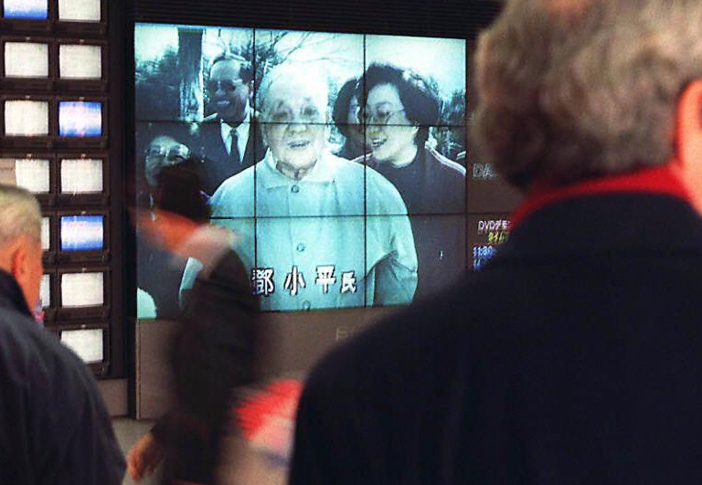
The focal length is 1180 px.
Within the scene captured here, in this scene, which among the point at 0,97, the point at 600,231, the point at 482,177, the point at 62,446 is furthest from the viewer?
the point at 482,177

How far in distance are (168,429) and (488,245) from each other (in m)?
6.28

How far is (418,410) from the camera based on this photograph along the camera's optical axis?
3.05 feet

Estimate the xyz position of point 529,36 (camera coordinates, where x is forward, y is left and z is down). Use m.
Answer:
(0.95, -0.14, -0.17)

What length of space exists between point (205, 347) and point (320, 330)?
549 cm

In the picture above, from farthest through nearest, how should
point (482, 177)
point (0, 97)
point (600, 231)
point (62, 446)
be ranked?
1. point (482, 177)
2. point (0, 97)
3. point (62, 446)
4. point (600, 231)

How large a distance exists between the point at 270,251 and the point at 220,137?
897mm

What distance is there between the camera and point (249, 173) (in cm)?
823

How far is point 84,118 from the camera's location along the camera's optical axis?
791 centimetres

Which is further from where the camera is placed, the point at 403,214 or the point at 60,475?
the point at 403,214

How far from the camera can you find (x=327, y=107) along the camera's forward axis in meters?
8.45

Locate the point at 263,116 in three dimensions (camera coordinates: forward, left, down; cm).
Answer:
(824, 61, -88)

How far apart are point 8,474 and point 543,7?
1.53 meters

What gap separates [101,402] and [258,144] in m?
6.05

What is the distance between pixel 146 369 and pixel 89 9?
2.47m

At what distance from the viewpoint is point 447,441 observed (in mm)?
926

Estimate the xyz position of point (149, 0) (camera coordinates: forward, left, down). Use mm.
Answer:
(7878, 1353, -1626)

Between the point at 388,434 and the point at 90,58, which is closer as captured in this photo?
the point at 388,434

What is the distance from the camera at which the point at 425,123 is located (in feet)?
29.1

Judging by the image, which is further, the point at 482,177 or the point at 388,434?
the point at 482,177

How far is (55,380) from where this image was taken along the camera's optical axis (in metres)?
2.18

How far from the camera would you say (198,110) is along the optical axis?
8033mm

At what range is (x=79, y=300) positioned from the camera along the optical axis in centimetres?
802
